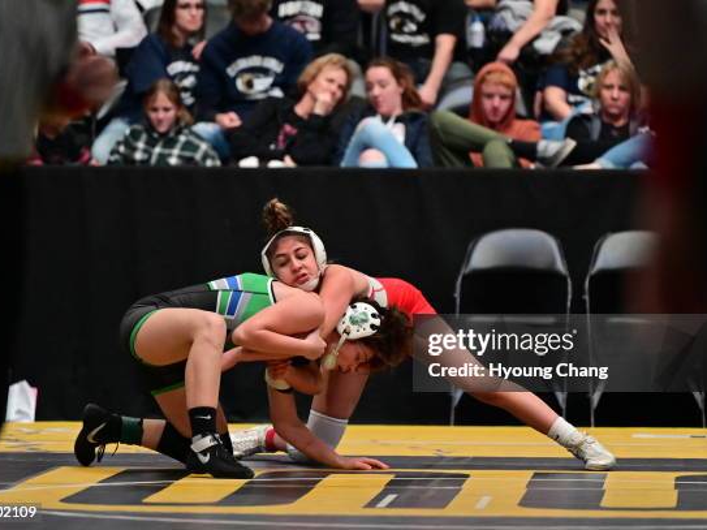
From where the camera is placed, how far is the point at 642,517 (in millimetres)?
9691

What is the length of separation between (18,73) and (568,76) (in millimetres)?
13353

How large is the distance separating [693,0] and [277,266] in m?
9.53

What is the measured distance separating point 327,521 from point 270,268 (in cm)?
369

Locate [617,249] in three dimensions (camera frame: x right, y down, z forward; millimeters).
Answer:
(1388, -82, 16178)

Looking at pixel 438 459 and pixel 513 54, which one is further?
pixel 513 54

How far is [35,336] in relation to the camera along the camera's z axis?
53.7ft

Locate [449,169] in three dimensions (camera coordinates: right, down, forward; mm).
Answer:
(504, -497, 16096)

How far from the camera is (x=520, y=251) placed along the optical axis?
16.2 m

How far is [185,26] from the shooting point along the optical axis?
1896cm

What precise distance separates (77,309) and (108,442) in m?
4.08

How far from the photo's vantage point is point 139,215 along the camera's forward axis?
16.5 metres

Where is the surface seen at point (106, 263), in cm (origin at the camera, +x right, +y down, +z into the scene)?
(-133, -1, 1651)

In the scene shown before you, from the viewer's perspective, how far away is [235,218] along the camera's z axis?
53.8ft

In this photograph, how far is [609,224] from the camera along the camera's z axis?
16224 millimetres

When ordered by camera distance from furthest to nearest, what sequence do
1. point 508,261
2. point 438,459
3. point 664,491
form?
point 508,261
point 438,459
point 664,491

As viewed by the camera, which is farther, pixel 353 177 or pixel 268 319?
pixel 353 177

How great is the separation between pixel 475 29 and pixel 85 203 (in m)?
3.90

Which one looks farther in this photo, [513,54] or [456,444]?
[513,54]

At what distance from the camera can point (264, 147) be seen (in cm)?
1753

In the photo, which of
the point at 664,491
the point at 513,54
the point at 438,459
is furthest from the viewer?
the point at 513,54

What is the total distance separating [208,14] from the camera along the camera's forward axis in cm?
2028

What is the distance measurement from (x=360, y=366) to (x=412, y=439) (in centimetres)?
291
